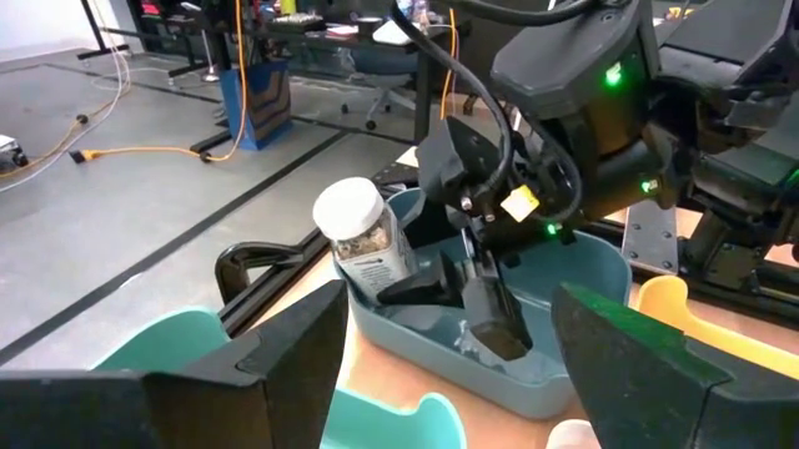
**Camera-to-white-lidded seasoning jar range?**
239mm

**Quick check: width of the white-lidded seasoning jar?**
46mm

